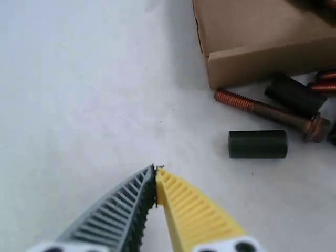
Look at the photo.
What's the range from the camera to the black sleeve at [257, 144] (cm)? 15.0
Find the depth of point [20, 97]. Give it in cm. 23.9
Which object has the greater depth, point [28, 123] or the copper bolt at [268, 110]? point [28, 123]
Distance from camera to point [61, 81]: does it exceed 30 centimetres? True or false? false
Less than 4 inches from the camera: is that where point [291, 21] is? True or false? false
